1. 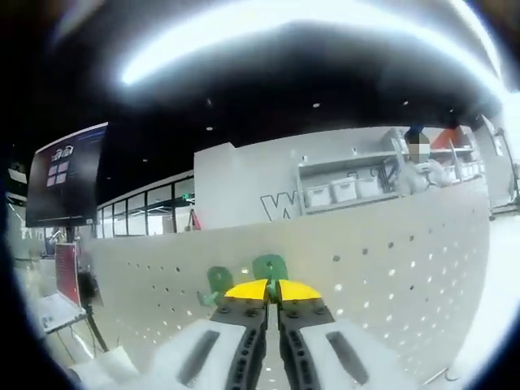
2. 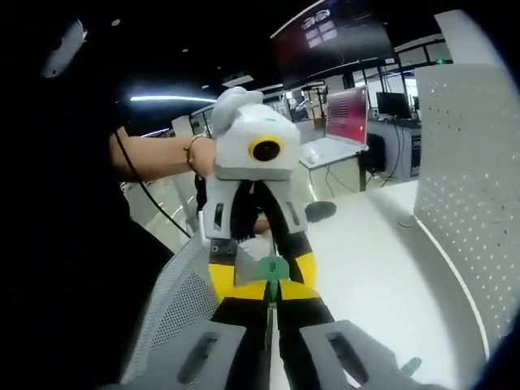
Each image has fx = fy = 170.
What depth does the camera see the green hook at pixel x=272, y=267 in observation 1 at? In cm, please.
13 cm
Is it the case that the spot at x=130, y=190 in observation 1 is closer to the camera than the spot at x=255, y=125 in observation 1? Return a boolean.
false
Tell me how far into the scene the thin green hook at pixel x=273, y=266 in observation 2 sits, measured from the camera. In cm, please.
13 cm
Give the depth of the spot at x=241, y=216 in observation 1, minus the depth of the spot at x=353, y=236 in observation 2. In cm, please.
234 cm
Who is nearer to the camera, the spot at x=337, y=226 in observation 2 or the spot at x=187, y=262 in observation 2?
the spot at x=187, y=262 in observation 2
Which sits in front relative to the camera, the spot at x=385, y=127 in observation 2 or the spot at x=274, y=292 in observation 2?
the spot at x=274, y=292 in observation 2
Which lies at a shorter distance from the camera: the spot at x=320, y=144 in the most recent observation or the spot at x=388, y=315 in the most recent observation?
the spot at x=388, y=315 in the most recent observation
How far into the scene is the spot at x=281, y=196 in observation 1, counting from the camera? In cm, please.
268 cm
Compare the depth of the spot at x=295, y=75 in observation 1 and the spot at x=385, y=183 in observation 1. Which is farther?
the spot at x=385, y=183 in observation 1
